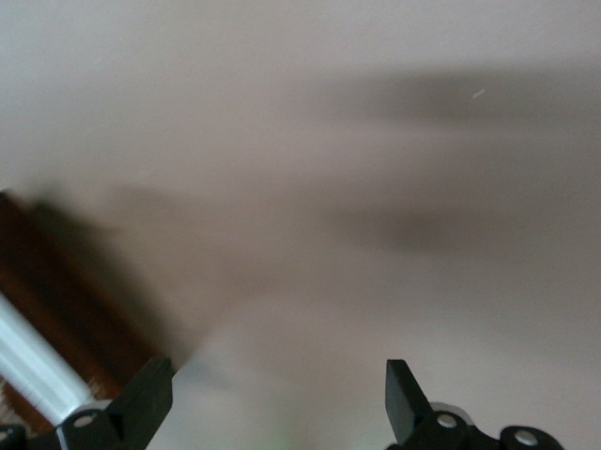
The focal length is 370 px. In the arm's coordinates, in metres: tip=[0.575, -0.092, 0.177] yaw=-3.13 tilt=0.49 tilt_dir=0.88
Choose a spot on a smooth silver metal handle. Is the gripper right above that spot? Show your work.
Smooth silver metal handle: pixel (34, 371)
Spot straight below the gripper: (355, 189)
Offset right in the picture ≈ -0.348 m
Offset up in the picture ≈ -0.232 m
Picture right, in the arm's axes = (cos(yaw), sin(yaw)) = (cos(-3.13), sin(-3.13)) = (-1.000, -0.012)
Picture up, in the arm's axes = (-sin(yaw), cos(yaw)) = (0.012, -1.000)
Move = offset right × picture right + offset up × picture up = -0.348 × (-1.000, -0.012) + (-0.232) × (0.012, -1.000) = (0.345, 0.236) m
Goal = tip + move = (0.575, -0.092) + (0.345, 0.236) = (0.920, 0.144) m
Distance to move = √(0.345² + 0.236²) = 0.418 m
Lined up (within 0.02 m)? 0.418 ≥ 0.02, so no
